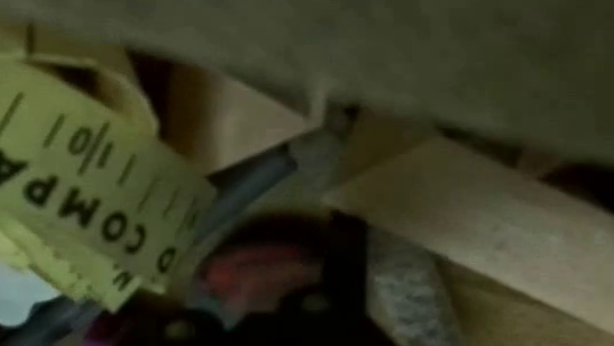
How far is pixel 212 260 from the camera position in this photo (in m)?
0.17

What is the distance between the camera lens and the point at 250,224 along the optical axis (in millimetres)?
173

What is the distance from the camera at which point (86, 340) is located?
0.17 meters

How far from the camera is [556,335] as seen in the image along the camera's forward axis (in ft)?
0.58

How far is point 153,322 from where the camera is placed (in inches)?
4.56

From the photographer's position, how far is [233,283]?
0.17 m
